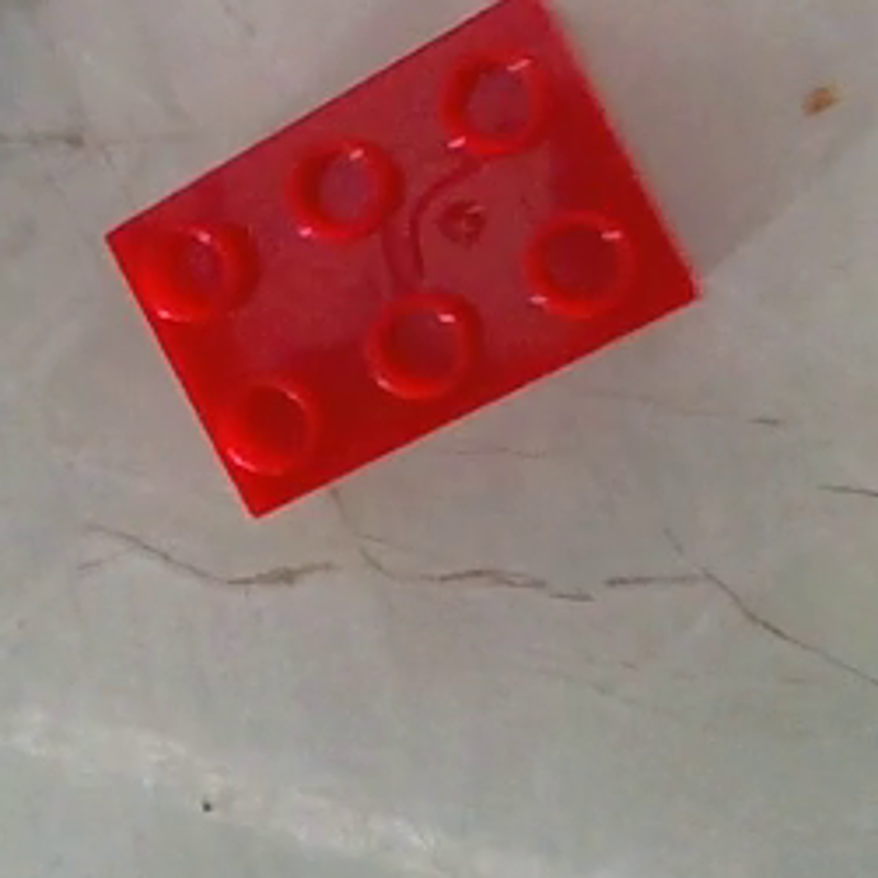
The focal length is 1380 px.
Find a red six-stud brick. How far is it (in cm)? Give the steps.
Position in the image: (404, 246)
Edge pixels: (177, 373), (622, 138)
Span in the image = √((622 - 177)² + (373 - 138)²) = 503 px
Physical span ≈ 4.7 cm
Depth = focal length × physical span / span in the image = 1380 × 4.7 / 503 = 12.9 cm
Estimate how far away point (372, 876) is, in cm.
15.5
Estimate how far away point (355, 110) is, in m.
0.126
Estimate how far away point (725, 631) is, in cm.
14.1
